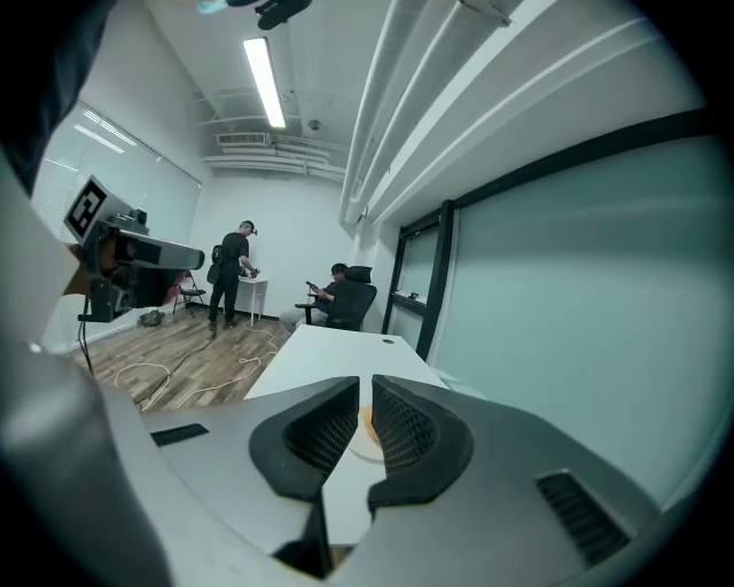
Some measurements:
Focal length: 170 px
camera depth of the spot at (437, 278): 125 centimeters.
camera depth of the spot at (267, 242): 277 centimeters.
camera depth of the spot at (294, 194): 277 centimeters.
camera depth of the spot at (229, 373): 130 centimeters.
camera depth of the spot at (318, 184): 284 centimeters.
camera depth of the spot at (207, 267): 250 centimeters.
